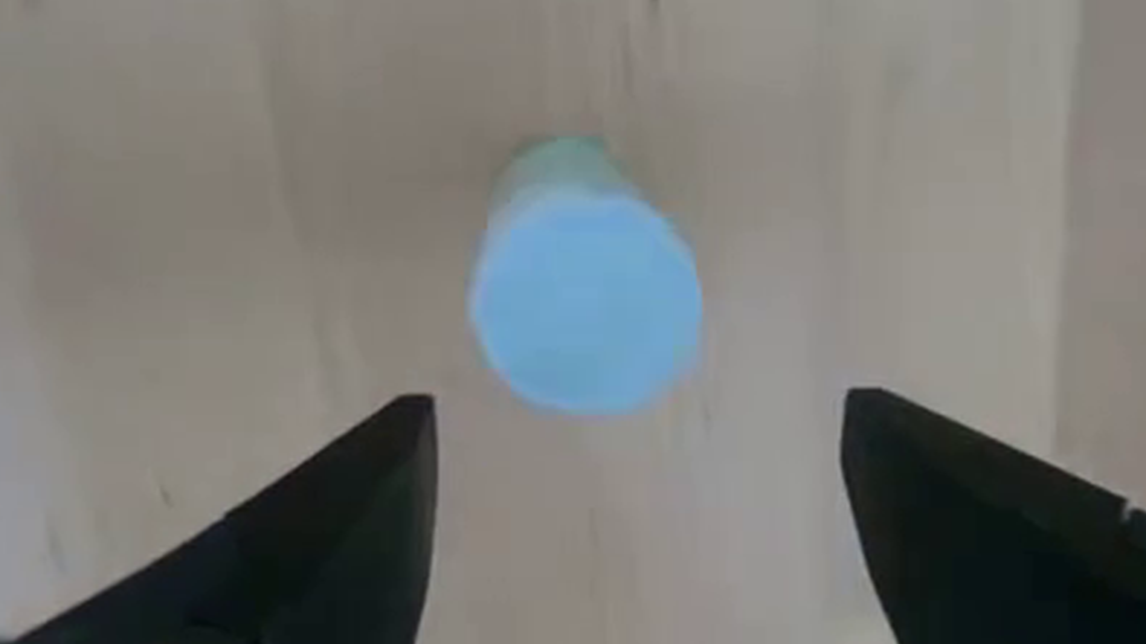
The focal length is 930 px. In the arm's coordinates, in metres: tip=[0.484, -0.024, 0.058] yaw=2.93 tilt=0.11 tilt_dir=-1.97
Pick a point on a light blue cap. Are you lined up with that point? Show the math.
Light blue cap: pixel (587, 306)
Going straight down, the gripper lands at: (613, 295)
Offset right in the picture ≈ -0.007 m
Offset up in the picture ≈ 0.016 m
Picture right, in the arm's axes = (cos(yaw), sin(yaw)) = (cos(2.93), sin(2.93)) = (-0.978, 0.210)
Picture up, in the arm's axes = (-sin(yaw), cos(yaw)) = (-0.210, -0.978)
Move = offset right × picture right + offset up × picture up = -0.007 × (-0.978, 0.210) + 0.016 × (-0.210, -0.978) = (0.003, -0.017) m
Goal = tip + move = (0.484, -0.024) + (0.003, -0.017) = (0.487, -0.041) m
Length of the move = √(0.003² + (-0.017)²) = 0.017 m
Lined up (within 0.02 m)? 0.017 < 0.02, so yes
